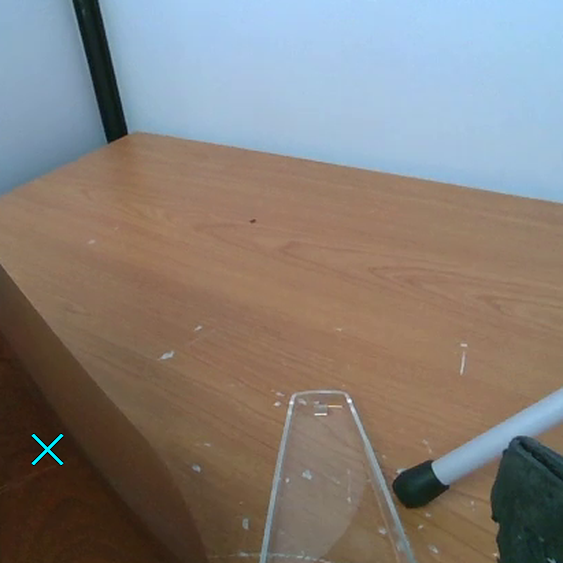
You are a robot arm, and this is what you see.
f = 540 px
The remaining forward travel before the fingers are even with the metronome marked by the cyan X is 5.3 cm.
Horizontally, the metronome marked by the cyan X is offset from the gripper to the left.
